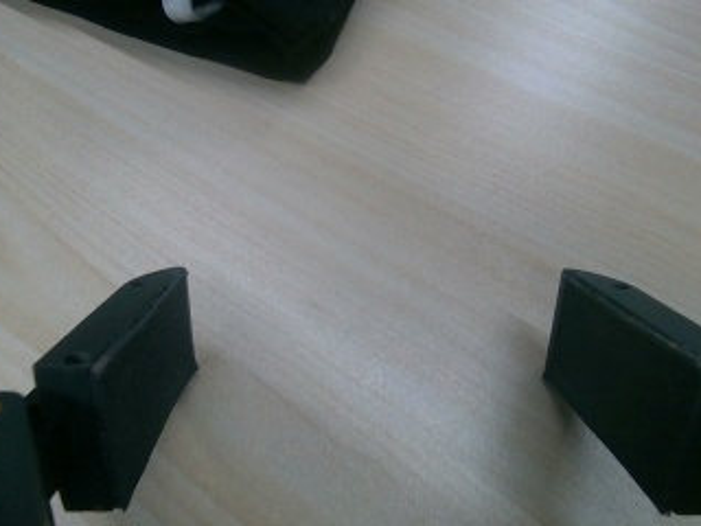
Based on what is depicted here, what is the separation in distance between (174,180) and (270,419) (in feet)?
0.239

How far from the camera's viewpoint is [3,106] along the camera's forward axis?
14.5 centimetres

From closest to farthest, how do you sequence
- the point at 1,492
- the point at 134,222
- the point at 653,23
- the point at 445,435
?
1. the point at 1,492
2. the point at 445,435
3. the point at 134,222
4. the point at 653,23

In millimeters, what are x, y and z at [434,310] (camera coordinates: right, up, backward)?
(20, -12, -118)

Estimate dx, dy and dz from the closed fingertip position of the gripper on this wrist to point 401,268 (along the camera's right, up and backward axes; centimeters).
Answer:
(1.0, 0.5, -1.0)

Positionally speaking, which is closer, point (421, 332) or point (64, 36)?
point (421, 332)

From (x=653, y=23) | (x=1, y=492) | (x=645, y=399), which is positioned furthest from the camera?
(x=653, y=23)

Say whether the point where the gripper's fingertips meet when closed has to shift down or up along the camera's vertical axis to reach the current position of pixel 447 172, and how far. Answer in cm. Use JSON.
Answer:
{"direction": "up", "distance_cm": 3.3}

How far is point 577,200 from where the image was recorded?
135 millimetres

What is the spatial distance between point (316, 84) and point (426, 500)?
0.403 feet

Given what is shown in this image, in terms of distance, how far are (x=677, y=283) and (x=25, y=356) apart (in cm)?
16.1

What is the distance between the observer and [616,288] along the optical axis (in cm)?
8.3

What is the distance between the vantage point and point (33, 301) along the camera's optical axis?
114 millimetres

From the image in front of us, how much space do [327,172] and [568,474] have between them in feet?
0.310

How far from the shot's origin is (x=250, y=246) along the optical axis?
0.407 ft

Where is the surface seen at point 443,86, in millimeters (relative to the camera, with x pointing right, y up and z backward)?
(30, 57, -154)

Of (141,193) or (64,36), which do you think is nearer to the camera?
(141,193)

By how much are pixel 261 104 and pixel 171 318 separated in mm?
90

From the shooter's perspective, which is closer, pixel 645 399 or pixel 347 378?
pixel 645 399

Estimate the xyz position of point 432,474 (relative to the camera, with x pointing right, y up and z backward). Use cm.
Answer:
(1.7, -4.4, -10.0)

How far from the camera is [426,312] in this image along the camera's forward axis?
0.118 metres

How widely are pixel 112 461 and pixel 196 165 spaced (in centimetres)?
9.3

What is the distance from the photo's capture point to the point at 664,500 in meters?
0.068

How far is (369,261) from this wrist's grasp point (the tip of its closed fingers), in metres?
0.013

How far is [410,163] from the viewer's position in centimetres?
13.9

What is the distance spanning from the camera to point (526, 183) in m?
0.137

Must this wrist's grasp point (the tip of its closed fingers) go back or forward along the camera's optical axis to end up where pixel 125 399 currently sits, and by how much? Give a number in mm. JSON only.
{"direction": "back", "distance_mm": 47}
